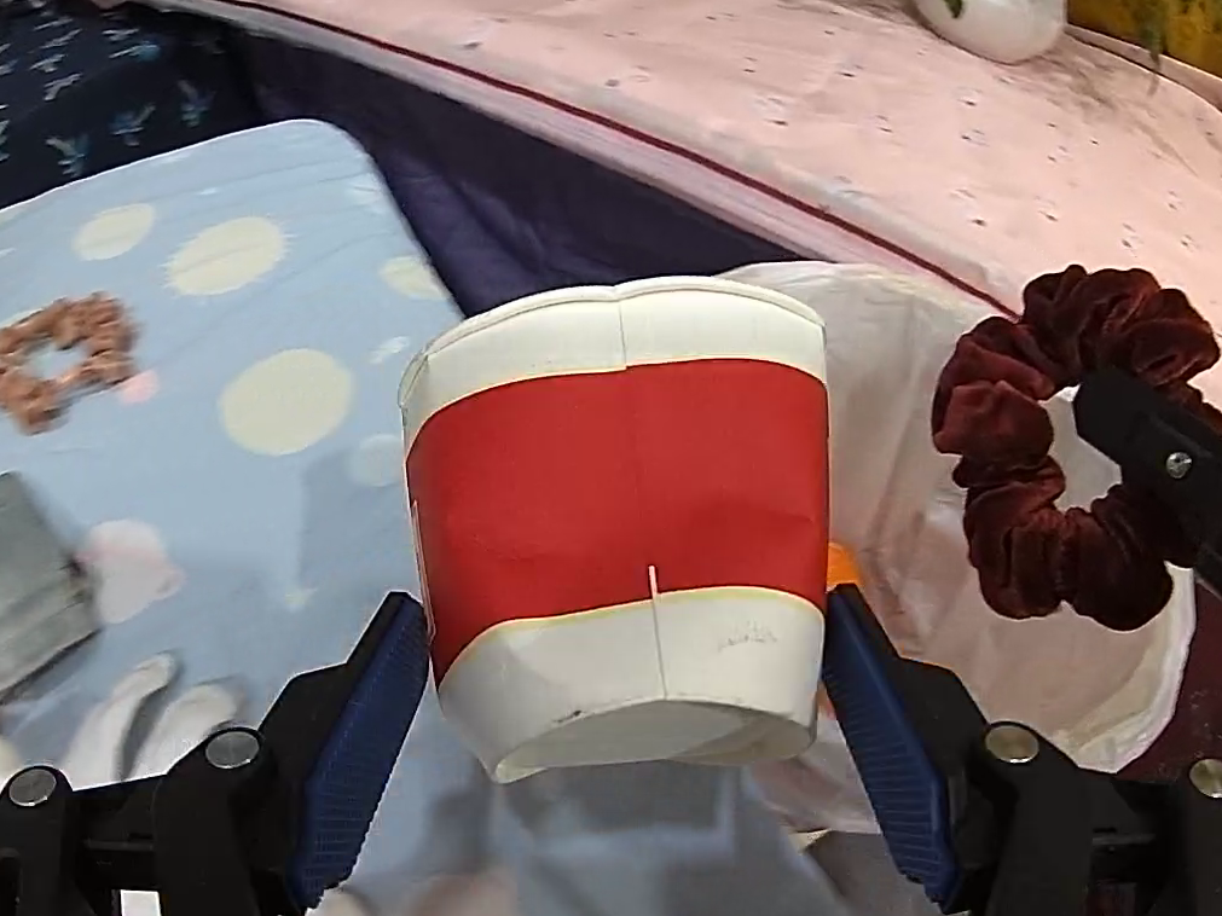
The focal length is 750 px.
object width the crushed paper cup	6.7 cm
